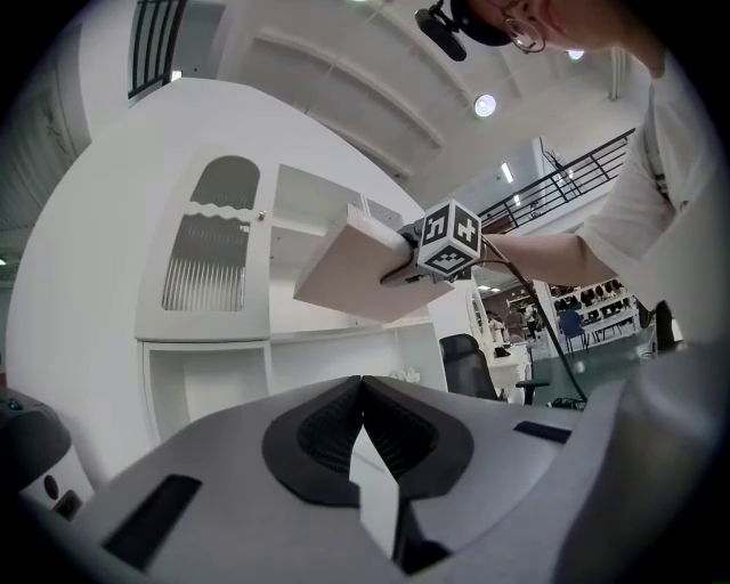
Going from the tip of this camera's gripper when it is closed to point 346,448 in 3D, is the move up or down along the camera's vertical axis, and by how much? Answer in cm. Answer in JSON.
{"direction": "down", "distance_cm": 4.3}

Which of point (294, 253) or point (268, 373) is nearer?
point (268, 373)

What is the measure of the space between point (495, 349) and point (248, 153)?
95.20 inches

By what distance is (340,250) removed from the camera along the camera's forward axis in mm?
275

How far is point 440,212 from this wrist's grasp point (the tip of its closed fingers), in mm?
219

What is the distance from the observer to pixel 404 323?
64.0 centimetres

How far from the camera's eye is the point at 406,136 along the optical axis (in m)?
3.54

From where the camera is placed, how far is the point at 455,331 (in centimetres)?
137.5

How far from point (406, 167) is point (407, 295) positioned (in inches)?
216.83

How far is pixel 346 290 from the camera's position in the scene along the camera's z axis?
368mm

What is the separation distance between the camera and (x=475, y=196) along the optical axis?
14.680ft

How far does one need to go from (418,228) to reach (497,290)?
8035 millimetres

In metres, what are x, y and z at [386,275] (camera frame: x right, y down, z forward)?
(0.042, -0.034, 0.334)

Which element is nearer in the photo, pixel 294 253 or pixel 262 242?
pixel 262 242

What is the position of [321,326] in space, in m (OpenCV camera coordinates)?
(-0.174, 0.135, 0.669)

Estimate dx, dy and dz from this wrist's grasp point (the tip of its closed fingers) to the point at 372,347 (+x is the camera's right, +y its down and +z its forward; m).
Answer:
(0.029, 0.203, 0.677)

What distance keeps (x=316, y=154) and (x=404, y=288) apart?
1218 mm

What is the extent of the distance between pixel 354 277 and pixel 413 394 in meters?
0.27

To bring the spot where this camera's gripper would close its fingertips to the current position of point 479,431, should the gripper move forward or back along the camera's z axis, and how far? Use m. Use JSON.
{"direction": "back", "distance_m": 0.064}

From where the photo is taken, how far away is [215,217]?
0.32 meters

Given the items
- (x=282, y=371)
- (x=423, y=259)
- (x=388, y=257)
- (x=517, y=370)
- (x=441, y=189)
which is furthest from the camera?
(x=441, y=189)

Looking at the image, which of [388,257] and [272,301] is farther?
[272,301]

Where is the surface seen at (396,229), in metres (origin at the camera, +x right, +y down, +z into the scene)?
(0.176, -0.350, 0.912)

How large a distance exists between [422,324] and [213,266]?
0.81 m

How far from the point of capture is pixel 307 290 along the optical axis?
359 millimetres

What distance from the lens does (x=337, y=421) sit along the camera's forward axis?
0.08 m

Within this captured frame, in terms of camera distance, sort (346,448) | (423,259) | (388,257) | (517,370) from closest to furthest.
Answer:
(346,448), (423,259), (388,257), (517,370)
